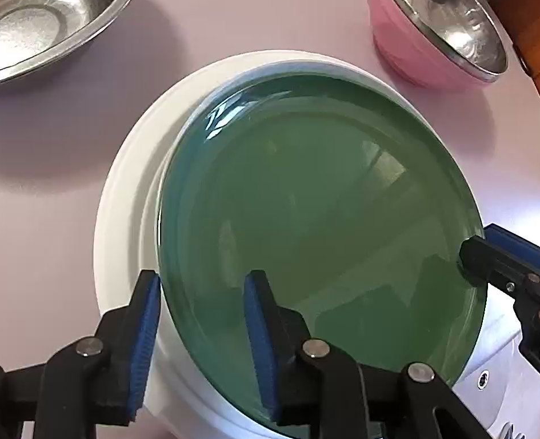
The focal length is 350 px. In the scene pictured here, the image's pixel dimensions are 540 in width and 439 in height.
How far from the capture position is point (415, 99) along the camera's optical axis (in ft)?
0.796

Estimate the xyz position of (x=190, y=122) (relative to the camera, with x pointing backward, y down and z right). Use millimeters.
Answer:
(-137, -39, -32)

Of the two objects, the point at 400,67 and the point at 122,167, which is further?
the point at 400,67

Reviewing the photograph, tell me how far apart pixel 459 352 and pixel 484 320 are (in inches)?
3.76

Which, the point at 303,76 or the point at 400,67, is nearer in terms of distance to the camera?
the point at 303,76

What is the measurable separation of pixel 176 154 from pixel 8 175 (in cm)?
8.9

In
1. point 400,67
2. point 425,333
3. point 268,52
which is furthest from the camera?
point 400,67

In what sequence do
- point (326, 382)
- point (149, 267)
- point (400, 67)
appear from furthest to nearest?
point (400, 67) → point (149, 267) → point (326, 382)

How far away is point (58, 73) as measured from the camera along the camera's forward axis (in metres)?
0.154

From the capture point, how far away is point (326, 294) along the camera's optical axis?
14.9 cm

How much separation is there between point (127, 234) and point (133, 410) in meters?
0.083

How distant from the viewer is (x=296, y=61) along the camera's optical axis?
0.547 ft

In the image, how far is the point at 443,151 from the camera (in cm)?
18.3

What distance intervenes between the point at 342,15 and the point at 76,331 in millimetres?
278

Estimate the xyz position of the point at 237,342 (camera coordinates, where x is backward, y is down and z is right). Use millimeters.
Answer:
(-125, 46, -11)

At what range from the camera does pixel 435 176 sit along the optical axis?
183 millimetres

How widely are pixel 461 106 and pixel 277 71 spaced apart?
7.91 inches

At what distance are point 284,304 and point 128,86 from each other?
135 mm

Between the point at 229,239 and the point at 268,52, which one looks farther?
the point at 268,52

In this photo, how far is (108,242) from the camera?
0.129m

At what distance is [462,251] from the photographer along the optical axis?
170 millimetres

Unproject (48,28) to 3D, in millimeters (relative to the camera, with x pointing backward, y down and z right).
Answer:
(-157, -115, -128)

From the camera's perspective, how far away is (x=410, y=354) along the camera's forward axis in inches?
5.94
